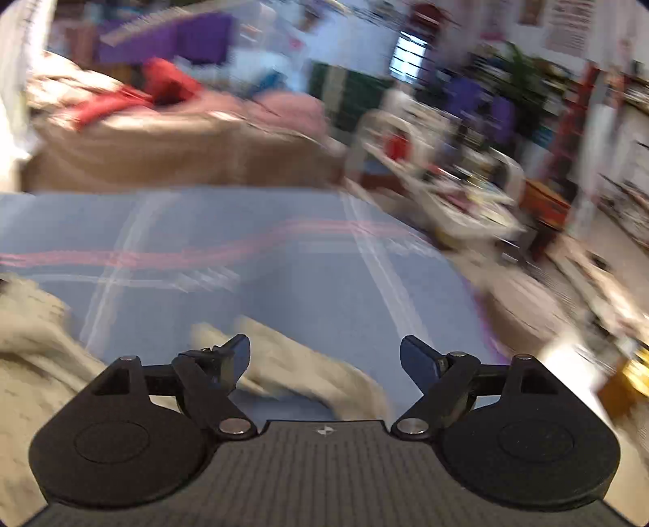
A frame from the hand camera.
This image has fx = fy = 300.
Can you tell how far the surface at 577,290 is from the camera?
1.55 metres

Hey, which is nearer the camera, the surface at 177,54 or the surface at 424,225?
the surface at 424,225

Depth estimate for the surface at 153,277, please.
0.29 metres

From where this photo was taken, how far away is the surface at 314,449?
0.05 metres

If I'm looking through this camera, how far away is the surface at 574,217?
1.65 metres

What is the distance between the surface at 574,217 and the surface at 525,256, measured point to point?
0.52 metres

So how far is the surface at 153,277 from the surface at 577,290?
2.33 metres

